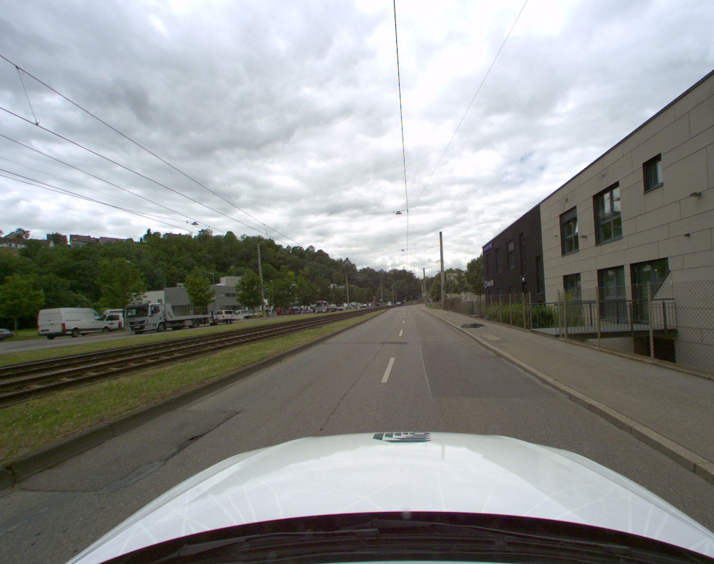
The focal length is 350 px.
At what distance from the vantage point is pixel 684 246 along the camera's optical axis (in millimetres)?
9895

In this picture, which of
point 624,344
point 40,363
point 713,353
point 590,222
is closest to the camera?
point 713,353

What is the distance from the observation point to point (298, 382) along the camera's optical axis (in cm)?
689

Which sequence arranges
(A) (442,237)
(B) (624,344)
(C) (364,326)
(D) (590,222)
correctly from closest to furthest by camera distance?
(B) (624,344)
(D) (590,222)
(C) (364,326)
(A) (442,237)

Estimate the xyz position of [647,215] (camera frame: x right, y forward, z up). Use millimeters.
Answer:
(10539, 11581, 2388)

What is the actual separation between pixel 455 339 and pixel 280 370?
798 centimetres

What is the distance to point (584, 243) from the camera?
16.1 meters

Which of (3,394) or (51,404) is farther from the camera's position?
(3,394)

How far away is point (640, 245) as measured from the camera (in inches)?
471

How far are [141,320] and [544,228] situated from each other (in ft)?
104

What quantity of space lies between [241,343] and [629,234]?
52.7ft

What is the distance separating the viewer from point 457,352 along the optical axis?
33.4 ft

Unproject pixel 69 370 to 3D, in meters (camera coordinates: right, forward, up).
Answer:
(-7.72, 10.37, -2.41)

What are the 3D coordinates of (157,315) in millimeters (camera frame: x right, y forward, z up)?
(-16694, 31767, -2940)

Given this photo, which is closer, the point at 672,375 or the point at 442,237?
the point at 672,375

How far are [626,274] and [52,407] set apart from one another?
17075 mm

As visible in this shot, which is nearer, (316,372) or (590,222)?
(316,372)

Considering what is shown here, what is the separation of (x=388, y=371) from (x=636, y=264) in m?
11.6

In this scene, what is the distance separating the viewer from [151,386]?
6.55 meters

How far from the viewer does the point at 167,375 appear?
8007 mm

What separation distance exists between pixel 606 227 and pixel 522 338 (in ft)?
26.7

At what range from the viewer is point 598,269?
587 inches

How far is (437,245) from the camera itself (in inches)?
2176
